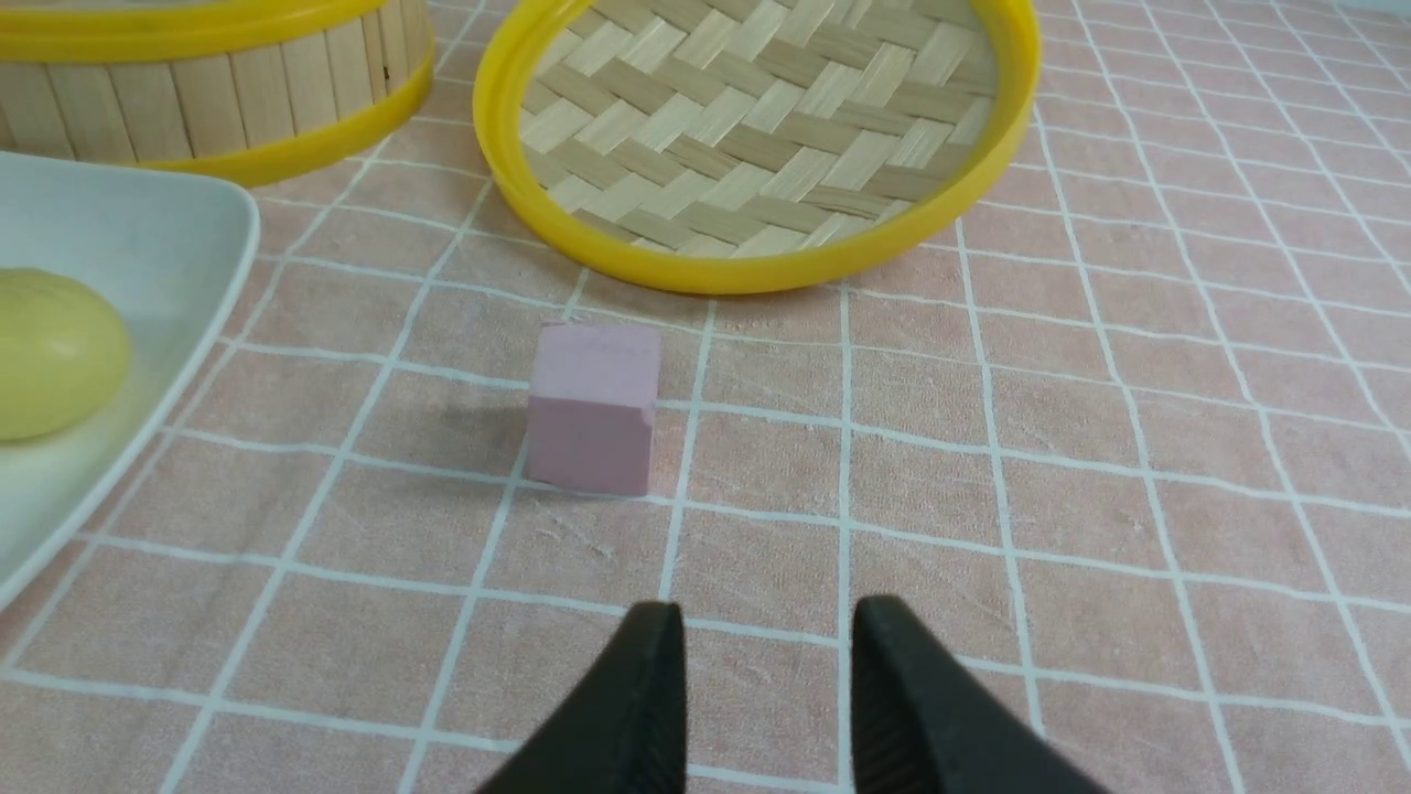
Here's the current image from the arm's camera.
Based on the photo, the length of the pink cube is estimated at 5 centimetres.
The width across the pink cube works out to 3 centimetres.
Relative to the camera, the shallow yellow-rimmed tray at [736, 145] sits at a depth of 41 centimetres.
